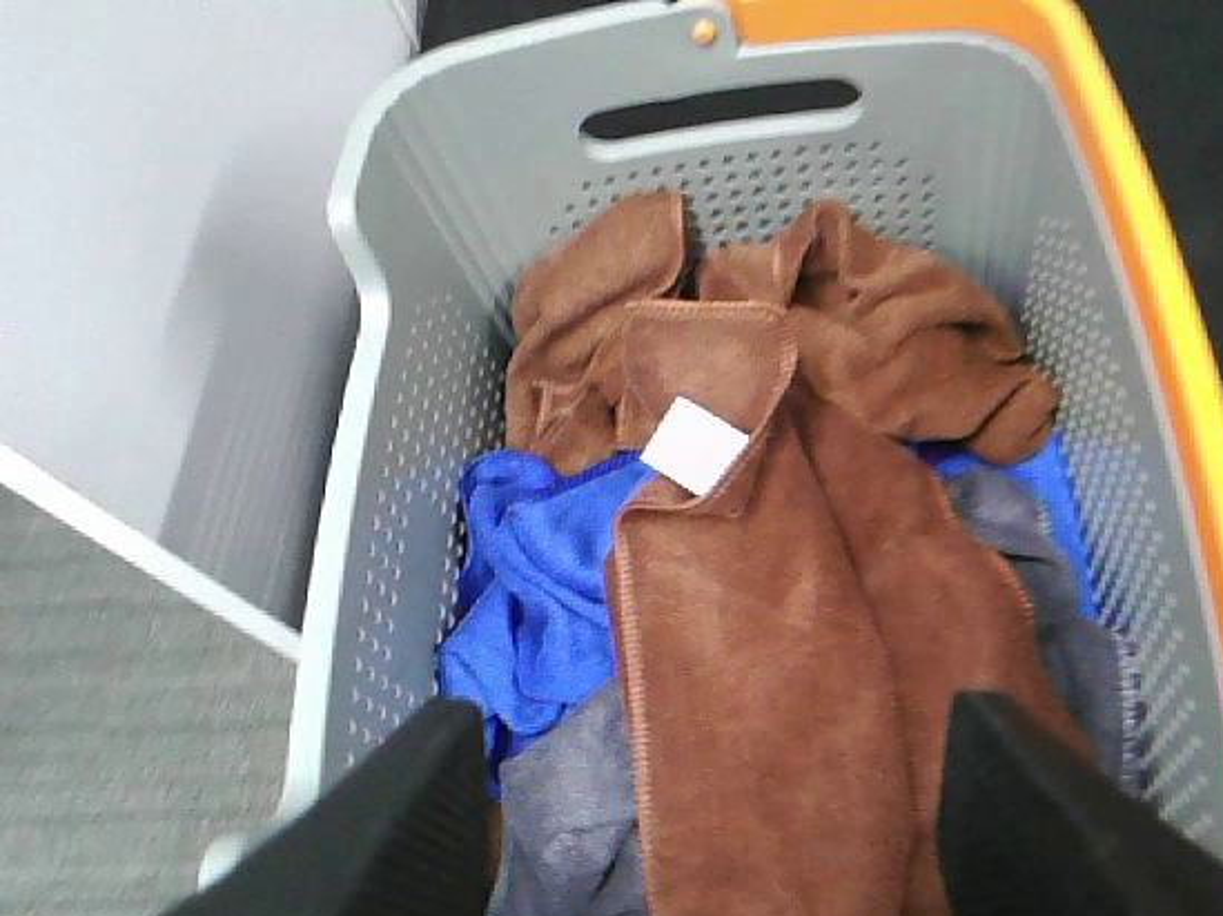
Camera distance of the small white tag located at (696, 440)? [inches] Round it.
about 15 inches

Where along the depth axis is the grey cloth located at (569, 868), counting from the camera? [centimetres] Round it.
about 38 centimetres

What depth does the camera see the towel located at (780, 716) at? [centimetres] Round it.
about 36 centimetres

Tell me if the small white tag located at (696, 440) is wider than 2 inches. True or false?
false

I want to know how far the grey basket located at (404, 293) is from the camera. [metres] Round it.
about 0.42 metres

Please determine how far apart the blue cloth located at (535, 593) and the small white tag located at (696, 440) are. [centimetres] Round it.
about 9 centimetres

